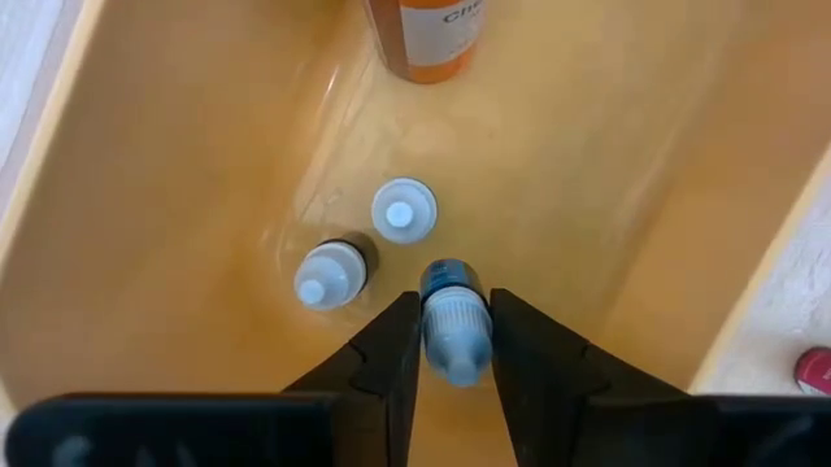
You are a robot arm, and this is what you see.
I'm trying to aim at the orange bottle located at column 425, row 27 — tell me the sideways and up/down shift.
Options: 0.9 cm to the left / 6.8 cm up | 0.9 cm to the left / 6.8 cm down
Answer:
0.9 cm to the left / 6.8 cm up
